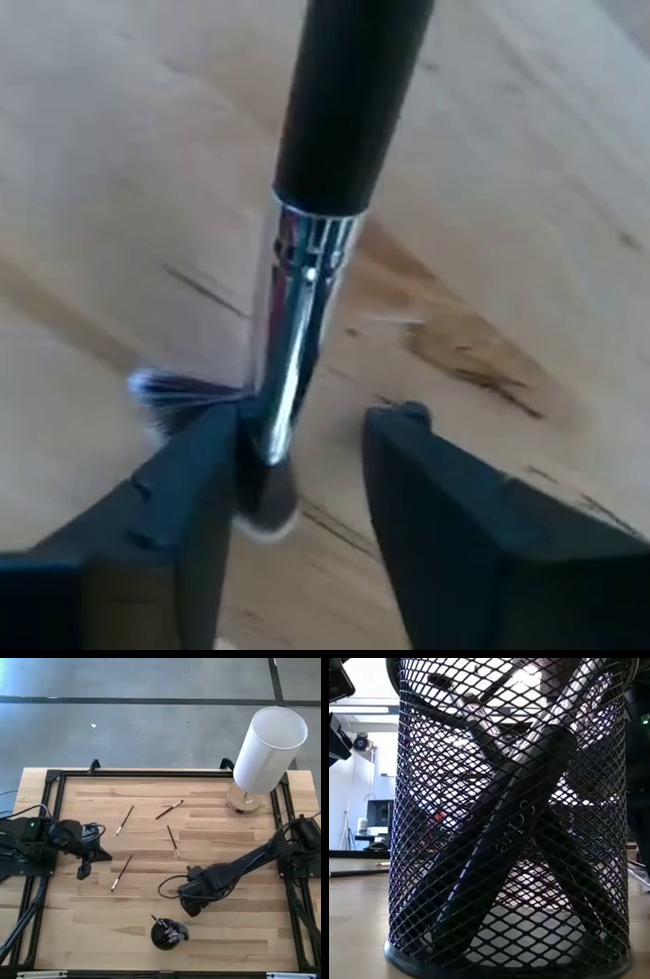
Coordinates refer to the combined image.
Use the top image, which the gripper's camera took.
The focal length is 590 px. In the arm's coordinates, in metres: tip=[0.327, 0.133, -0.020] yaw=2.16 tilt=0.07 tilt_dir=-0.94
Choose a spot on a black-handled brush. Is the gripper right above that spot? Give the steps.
Black-handled brush: pixel (347, 90)
Spot straight below the gripper: (308, 427)
Offset right in the picture ≈ 0.002 m
Offset up in the picture ≈ 0.057 m
Picture right, in the arm's axes = (cos(yaw), sin(yaw)) = (cos(2.16), sin(2.16)) = (-0.556, 0.831)
Picture up, in the arm's axes = (-sin(yaw), cos(yaw)) = (-0.831, -0.556)
Move = offset right · picture right + offset up · picture up = 0.002 · (-0.556, 0.831) + 0.057 · (-0.831, -0.556) = (-0.048, -0.030) m
New position = tip + move = (0.327, 0.133) + (-0.048, -0.030) = (0.279, 0.103) m
Distance to move = √((-0.048)² + (-0.030)²) = 0.057 m
Lined up (within 0.02 m)? 0.057 ≥ 0.02, so no
